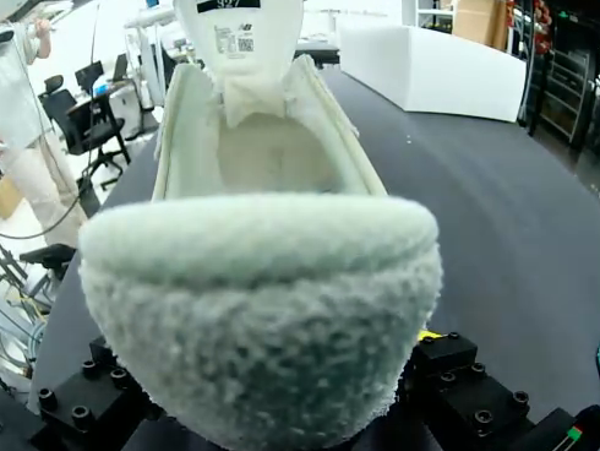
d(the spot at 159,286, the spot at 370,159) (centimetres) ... 23.9
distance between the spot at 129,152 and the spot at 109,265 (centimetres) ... 204.7
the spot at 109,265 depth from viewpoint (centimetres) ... 3.9
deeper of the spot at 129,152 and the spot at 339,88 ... spot at 129,152
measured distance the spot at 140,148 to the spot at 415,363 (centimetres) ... 201.6
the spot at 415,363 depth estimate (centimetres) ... 6.9
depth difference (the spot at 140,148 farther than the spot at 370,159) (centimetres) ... 132.8
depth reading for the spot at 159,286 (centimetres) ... 4.0
